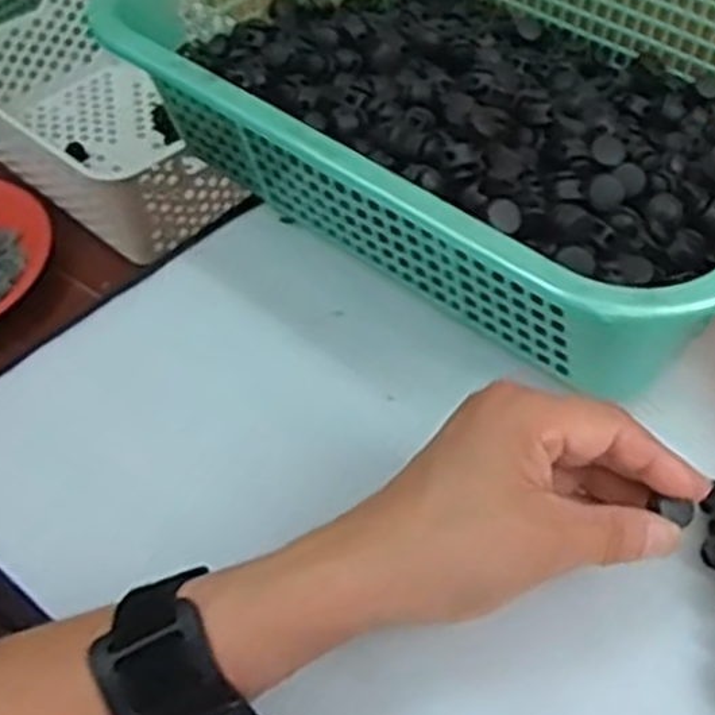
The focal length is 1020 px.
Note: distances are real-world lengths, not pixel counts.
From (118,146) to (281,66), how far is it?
0.510 metres

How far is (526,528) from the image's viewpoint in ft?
1.208

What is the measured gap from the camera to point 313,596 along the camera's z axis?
0.356m

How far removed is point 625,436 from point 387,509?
0.092 metres

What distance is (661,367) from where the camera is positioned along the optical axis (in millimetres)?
469

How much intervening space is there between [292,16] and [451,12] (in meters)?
0.117

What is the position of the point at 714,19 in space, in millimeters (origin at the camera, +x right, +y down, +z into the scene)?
(222, -211, 600)

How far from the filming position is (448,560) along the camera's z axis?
0.365 meters

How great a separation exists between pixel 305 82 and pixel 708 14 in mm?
266

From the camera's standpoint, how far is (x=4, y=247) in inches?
35.51

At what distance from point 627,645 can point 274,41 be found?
38.1 cm

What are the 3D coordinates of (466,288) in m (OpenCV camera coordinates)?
(0.053, -0.033, 0.483)

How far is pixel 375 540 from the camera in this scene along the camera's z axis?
364 millimetres

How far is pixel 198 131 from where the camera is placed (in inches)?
22.72

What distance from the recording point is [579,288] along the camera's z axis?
39.9 cm

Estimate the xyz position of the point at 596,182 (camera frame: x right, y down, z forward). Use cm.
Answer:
(11.1, -8.1, 45.6)

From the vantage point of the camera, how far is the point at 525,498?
1.210ft

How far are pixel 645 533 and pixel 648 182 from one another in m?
0.178
